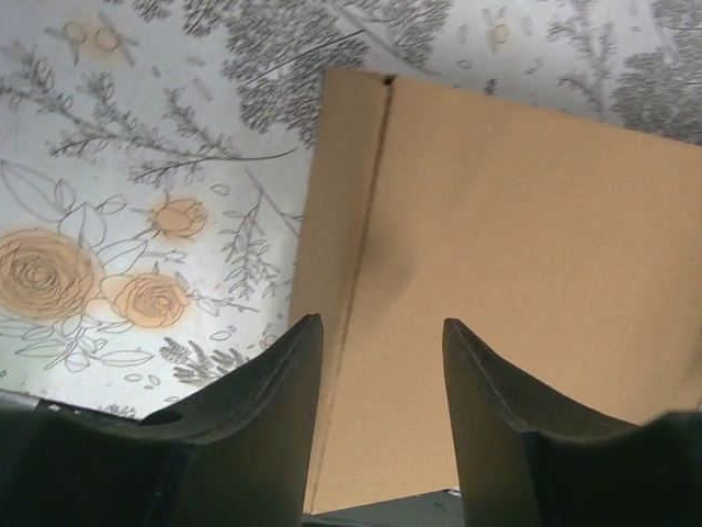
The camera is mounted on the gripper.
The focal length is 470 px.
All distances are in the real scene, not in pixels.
<question>I'd like to know the distance between point (x=510, y=397) and point (x=331, y=459). No need to be exact. Tell me briefly.</question>
<answer>Best guess: 13 centimetres.</answer>
<question>What's the straight distance from point (x=551, y=182) over to point (x=681, y=453)? No need to be exact. Tell me briefly.</question>
<answer>~15 centimetres</answer>
<question>which of point (x=510, y=397) and point (x=681, y=453) does the camera see from farther away
Answer in a sentence.</question>
<answer>Point (x=510, y=397) is the more distant one.</answer>
<question>How far off is point (x=392, y=245) from whoever took this picture? No need to be exact. Tell me briefly.</question>
<answer>Looks like 16 centimetres.</answer>
<question>how far away is point (x=331, y=459) from the camera in this shot
No need to be exact. Tell me briefly.</question>
<answer>Roughly 19 centimetres.</answer>
<question>How far apart, point to point, are point (x=411, y=320) and point (x=392, y=245)? No need to be exact. Tell me briefly.</question>
<answer>Roughly 3 centimetres.</answer>
<question>Work out how far point (x=411, y=320) is from the camera's viewpoint. No need to be exact. Answer in a sentence.</question>
<answer>It's 18 centimetres away.</answer>
